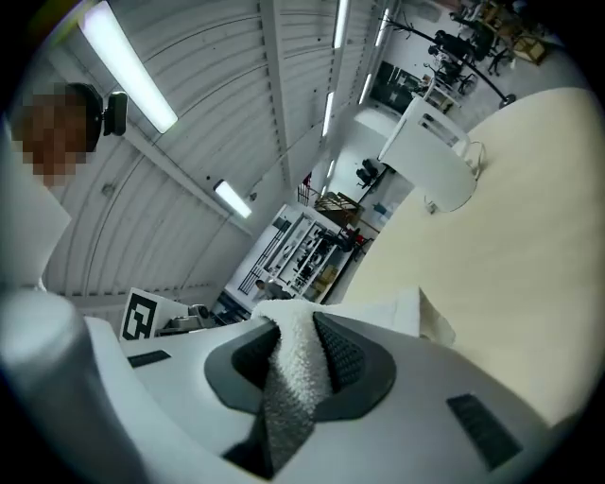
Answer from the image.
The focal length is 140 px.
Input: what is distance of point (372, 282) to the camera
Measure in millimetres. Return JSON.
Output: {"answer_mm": 506}
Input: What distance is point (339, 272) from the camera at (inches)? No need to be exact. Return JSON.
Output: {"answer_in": 131}
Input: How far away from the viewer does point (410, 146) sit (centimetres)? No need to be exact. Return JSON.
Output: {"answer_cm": 24}
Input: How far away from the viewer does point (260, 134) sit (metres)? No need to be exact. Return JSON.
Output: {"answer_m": 2.09}
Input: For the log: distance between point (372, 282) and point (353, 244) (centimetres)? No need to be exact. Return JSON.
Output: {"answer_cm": 270}
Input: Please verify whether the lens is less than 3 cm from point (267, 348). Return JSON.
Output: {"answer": false}
